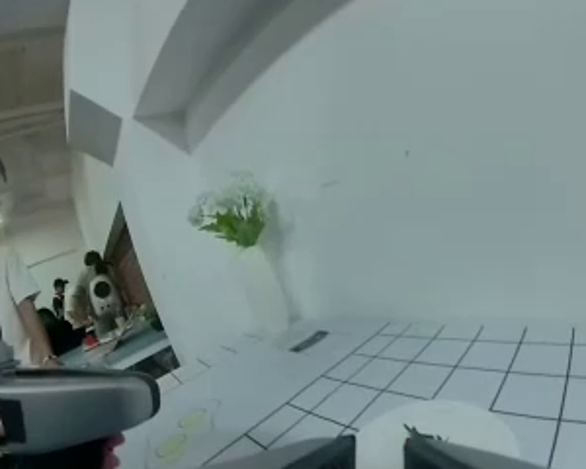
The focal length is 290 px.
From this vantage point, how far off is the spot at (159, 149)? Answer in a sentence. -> It's roughly 35.7 inches from the lens.
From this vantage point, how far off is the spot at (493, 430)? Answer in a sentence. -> It's roughly 6.8 inches from the lens.
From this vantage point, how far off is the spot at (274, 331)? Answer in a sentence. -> It's roughly 26.1 inches from the lens.
